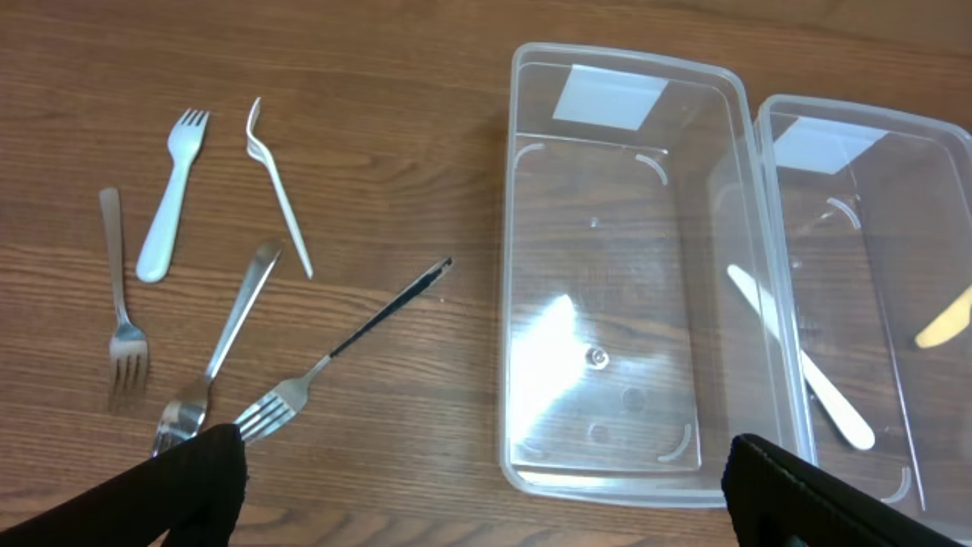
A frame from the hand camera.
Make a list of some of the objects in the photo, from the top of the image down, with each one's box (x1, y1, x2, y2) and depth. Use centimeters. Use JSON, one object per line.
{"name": "clear plastic bin", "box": [500, 44, 813, 507], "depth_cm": 39.9}
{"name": "clear plastic bin", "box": [758, 96, 972, 541], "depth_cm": 47.7}
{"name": "white plastic fork", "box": [246, 97, 313, 280], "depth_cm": 41.7}
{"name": "white plastic fork", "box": [137, 109, 210, 283], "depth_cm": 40.8}
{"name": "silver metal fork", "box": [99, 187, 149, 410], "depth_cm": 35.0}
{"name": "silver metal fork", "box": [152, 240, 282, 457], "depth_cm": 33.7}
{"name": "silver metal fork", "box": [234, 257, 453, 444], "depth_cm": 35.0}
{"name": "white plastic knife", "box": [727, 264, 875, 450], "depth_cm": 40.1}

